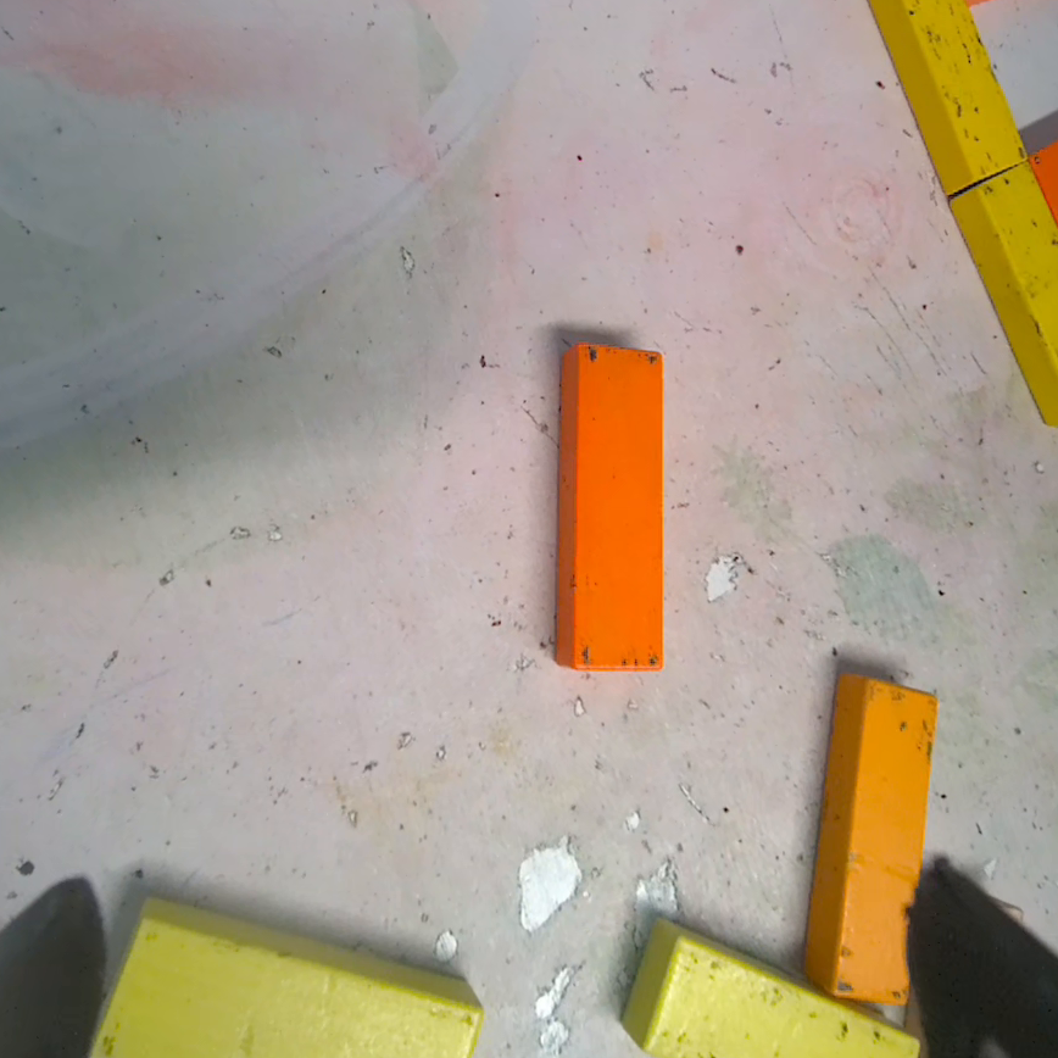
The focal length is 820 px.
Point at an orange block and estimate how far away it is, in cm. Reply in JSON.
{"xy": [607, 527], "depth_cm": 23.7}
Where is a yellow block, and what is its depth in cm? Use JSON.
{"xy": [250, 1008], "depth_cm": 19.5}
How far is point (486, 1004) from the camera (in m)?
0.224
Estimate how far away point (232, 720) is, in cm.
21.5
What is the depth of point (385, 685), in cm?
22.7
